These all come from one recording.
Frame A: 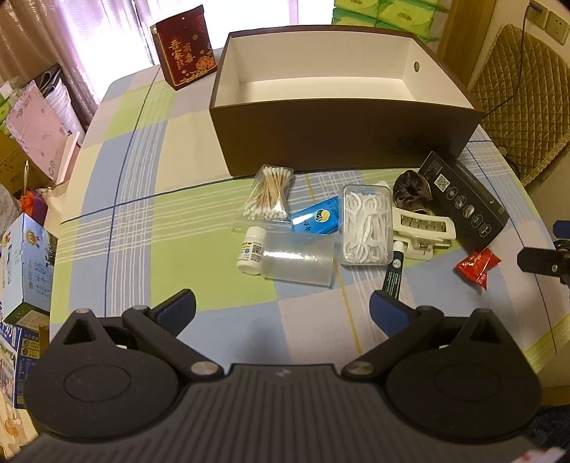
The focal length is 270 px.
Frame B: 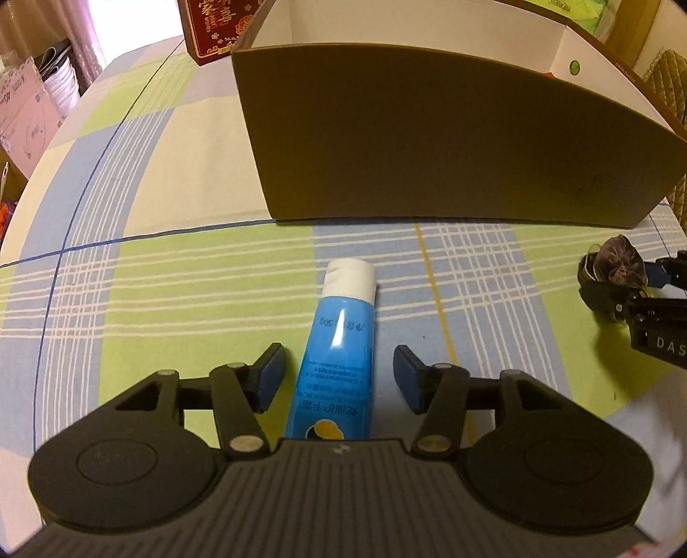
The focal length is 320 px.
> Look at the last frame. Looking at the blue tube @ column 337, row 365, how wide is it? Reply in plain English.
Probably around 3.2 cm.
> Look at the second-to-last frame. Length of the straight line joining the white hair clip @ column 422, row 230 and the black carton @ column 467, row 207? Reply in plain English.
Roughly 6.3 cm in a straight line.
